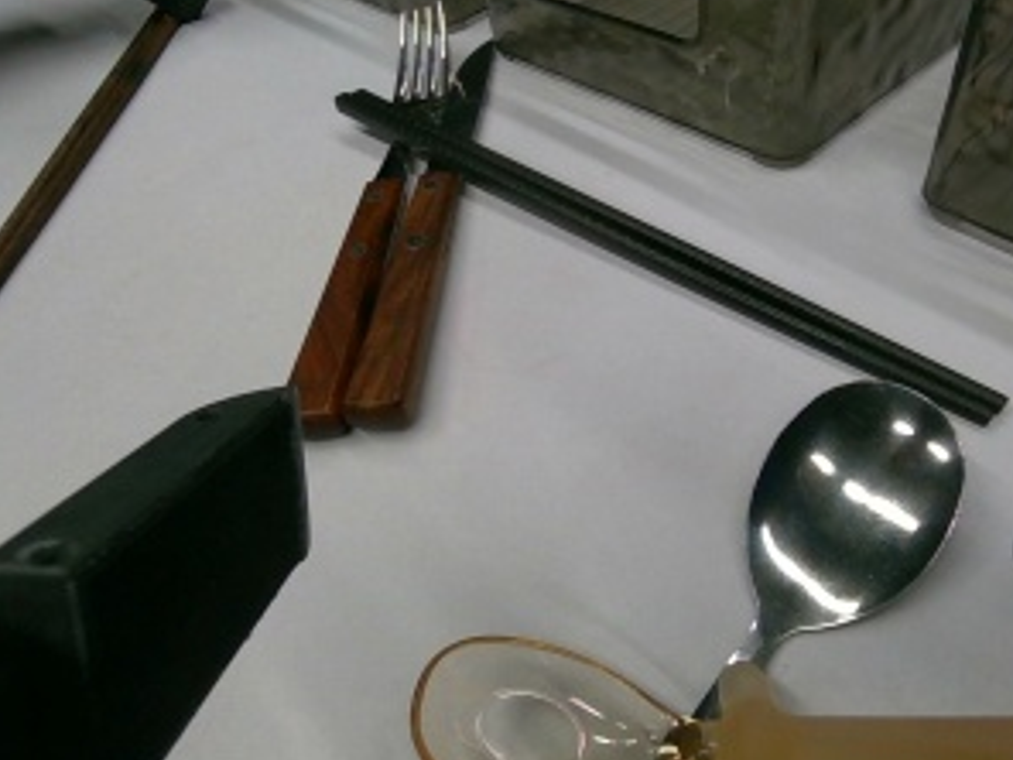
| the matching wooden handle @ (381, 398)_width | 0.015 m. |
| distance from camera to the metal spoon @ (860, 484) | 0.142 m. |
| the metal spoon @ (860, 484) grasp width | 0.034 m. |
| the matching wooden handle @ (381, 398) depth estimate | 0.172 m. |
